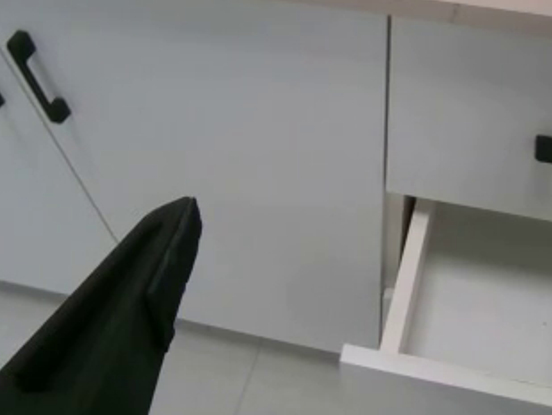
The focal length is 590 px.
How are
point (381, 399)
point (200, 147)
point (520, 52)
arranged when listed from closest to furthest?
1. point (520, 52)
2. point (381, 399)
3. point (200, 147)

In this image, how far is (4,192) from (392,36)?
662 millimetres

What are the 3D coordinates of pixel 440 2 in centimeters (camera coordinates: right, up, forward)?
(11.8, 14.6, 40.5)

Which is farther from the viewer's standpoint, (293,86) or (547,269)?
(547,269)

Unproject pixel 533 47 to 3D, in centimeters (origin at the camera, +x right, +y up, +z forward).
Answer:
(19.6, 12.3, 41.9)

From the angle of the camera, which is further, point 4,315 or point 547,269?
point 4,315

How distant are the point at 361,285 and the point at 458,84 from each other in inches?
14.40

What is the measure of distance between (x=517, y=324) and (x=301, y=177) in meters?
0.326

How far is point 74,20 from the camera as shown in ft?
1.939

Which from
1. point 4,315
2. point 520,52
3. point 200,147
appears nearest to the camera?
point 520,52

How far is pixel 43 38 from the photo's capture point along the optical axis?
0.628 meters

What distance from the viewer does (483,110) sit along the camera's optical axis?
0.484m

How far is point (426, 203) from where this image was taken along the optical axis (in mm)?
644

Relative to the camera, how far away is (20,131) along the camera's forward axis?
2.550 feet

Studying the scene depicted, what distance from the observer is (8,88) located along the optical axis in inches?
28.32

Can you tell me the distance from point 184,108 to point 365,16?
240 millimetres

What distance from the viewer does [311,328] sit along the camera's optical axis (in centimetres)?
91.0

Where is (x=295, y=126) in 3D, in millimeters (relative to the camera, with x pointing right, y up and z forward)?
(23, 82, 591)

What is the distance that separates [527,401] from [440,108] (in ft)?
0.872

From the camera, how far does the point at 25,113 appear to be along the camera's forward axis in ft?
2.435

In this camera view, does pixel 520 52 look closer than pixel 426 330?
Yes

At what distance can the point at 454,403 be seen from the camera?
1.611 feet

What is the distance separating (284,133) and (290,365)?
55.9 centimetres
